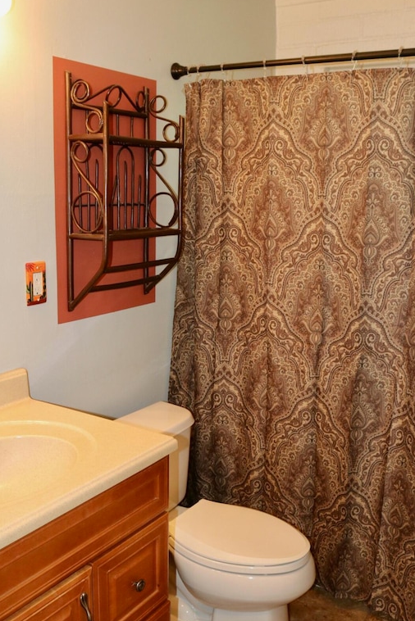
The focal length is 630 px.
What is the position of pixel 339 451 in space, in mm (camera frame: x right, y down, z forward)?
(477, 512, 2319)

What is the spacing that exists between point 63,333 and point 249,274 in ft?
2.52

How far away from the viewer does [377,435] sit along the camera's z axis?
2261 millimetres

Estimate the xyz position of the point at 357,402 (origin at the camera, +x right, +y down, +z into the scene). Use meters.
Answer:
(0.54, 0.33, 2.28)

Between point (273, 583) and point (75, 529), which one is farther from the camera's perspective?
point (273, 583)

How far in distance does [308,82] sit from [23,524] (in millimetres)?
1708

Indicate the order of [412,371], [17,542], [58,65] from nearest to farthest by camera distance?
1. [17,542]
2. [58,65]
3. [412,371]

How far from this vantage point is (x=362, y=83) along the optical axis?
6.88 ft

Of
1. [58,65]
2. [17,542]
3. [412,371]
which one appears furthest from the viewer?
[412,371]

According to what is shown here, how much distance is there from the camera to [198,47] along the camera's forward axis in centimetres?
247

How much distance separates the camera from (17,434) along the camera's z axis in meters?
1.58

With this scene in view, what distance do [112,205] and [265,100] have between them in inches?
27.0

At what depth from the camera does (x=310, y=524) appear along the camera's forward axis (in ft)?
7.98

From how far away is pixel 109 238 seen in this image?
6.17 feet

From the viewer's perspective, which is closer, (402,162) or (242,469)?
(402,162)

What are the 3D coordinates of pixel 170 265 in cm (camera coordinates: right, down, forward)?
(-14, -17, 240)

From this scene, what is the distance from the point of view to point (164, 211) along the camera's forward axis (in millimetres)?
2400

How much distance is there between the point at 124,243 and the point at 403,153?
3.24ft

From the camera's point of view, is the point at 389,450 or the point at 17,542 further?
the point at 389,450

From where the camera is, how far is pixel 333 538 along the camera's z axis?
2.39 meters

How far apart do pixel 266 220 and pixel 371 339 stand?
57 cm

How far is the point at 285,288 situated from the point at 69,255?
0.82 m

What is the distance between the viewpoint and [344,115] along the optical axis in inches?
84.2
